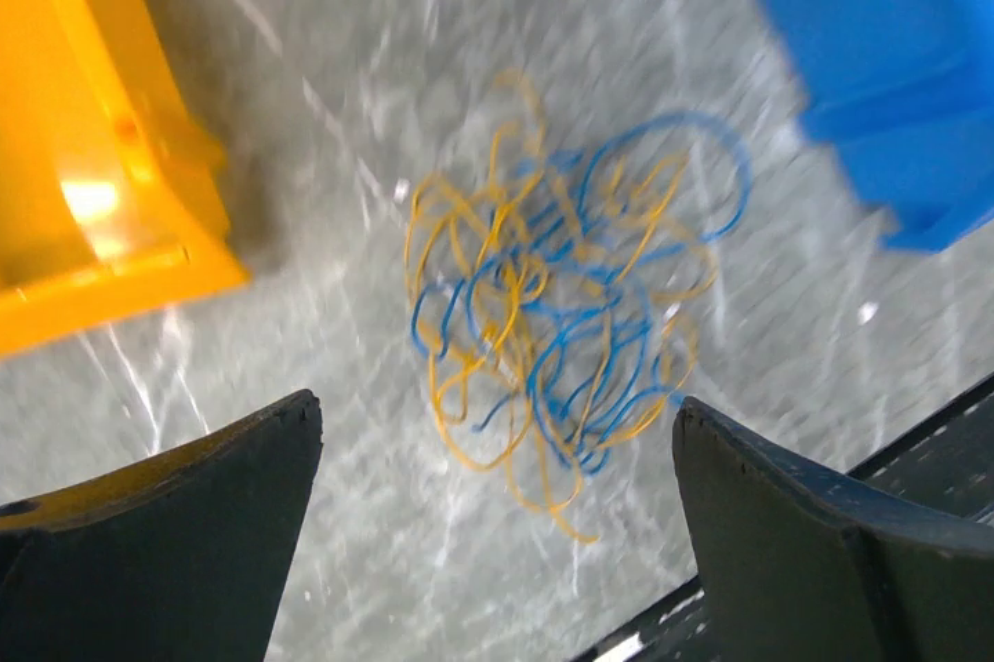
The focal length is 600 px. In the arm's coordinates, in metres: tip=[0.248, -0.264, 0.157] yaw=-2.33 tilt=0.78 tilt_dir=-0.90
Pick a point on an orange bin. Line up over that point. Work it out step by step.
Orange bin: pixel (82, 217)
Spot straight below the gripper: (469, 336)
Gap right in the image: about -0.169 m
Gap up in the image: about 0.055 m
Image right, in the arm's axes = (cos(yaw), sin(yaw)) = (cos(-2.33), sin(-2.33)) = (-0.688, -0.725)
Image up, in the arm's axes = (-sin(yaw), cos(yaw)) = (0.725, -0.688)
Move = gap right * image right + gap up * image up = -0.169 * (-0.688, -0.725) + 0.055 * (0.725, -0.688) = (0.156, 0.085) m
Target = tip + move = (0.248, -0.264) + (0.156, 0.085) = (0.404, -0.179) m
Length of the move = sqrt(0.156^2 + 0.085^2) = 0.178 m
Lined up before the move (within 0.02 m)? 0.178 >= 0.02, so no
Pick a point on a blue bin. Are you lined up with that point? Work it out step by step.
Blue bin: pixel (956, 83)
Spot straight below the gripper: (469, 336)
Gap right in the image: about 0.155 m
Gap up in the image: about 0.096 m
Image right, in the arm's axes = (cos(yaw), sin(yaw)) = (cos(-2.33), sin(-2.33)) = (-0.688, -0.725)
Image up, in the arm's axes = (-sin(yaw), cos(yaw)) = (0.725, -0.688)
Move = gap right * image right + gap up * image up = 0.155 * (-0.688, -0.725) + 0.096 * (0.725, -0.688) = (-0.037, -0.178) m
Target = tip + move = (0.248, -0.264) + (-0.037, -0.178) = (0.211, -0.442) m
Length of the move = sqrt((-0.037)^2 + (-0.178)^2) = 0.182 m
Lined up (within 0.02 m)? 0.182 >= 0.02, so no
